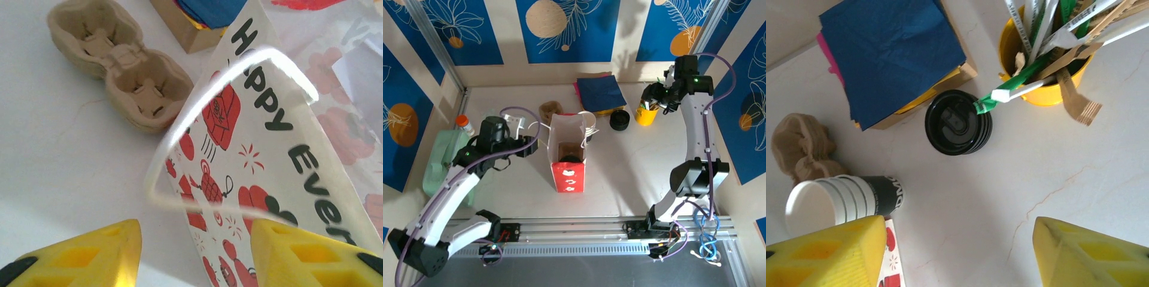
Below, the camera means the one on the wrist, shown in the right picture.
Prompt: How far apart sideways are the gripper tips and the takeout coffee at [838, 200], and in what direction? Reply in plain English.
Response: 142 millimetres left to line up with the takeout coffee at [838, 200].

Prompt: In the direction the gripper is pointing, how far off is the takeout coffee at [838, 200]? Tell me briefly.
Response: About 145 millimetres.

